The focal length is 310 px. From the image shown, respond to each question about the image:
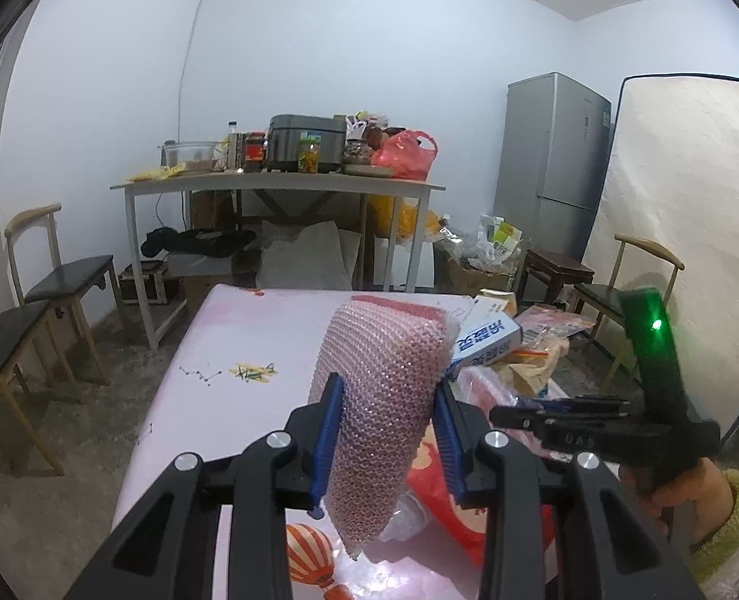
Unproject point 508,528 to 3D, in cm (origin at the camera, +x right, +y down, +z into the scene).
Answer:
(2.6, 4.4, 4.3)

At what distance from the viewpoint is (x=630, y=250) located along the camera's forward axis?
129.2 cm

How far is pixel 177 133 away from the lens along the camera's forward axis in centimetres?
183.5

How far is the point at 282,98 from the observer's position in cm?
183.6

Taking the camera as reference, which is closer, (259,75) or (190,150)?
(190,150)

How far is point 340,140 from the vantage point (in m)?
0.969

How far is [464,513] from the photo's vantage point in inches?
7.23

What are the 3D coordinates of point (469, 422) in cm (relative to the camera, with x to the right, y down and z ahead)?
(2.9, 3.6, 8.4)

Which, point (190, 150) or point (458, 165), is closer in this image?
point (190, 150)

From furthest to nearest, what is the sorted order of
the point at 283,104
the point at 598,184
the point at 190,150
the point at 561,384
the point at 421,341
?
the point at 283,104 > the point at 598,184 > the point at 561,384 > the point at 190,150 > the point at 421,341

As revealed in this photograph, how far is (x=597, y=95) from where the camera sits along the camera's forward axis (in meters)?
1.331

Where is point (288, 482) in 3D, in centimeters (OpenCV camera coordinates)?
(-2.0, 4.3, 6.3)

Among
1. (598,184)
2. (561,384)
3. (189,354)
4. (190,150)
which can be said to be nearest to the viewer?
(189,354)

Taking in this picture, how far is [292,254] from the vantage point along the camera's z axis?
55.67 inches

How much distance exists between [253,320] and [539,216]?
72.07 inches

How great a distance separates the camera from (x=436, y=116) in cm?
197.0

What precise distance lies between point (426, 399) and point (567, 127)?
2.154m

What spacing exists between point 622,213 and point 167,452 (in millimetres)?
2173

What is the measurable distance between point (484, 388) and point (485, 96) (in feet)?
8.072

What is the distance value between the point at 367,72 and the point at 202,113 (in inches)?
49.72

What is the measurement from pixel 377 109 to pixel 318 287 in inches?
54.69

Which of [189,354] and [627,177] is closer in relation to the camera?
[189,354]

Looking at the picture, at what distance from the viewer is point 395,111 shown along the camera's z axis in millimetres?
1942
